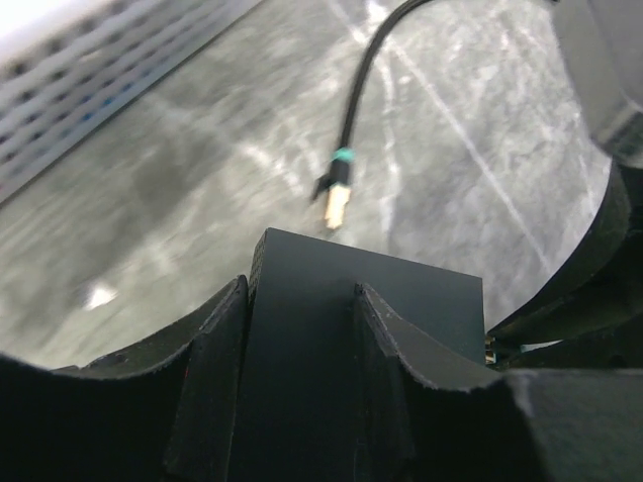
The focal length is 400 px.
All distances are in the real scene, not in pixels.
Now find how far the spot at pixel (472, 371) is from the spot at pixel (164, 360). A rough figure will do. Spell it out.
Fifty-eight millimetres
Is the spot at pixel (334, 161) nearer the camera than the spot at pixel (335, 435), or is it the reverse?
The spot at pixel (335, 435)
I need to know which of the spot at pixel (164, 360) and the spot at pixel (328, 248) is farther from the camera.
The spot at pixel (328, 248)
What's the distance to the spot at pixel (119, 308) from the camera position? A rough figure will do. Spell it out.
One hundred fifty-one millimetres
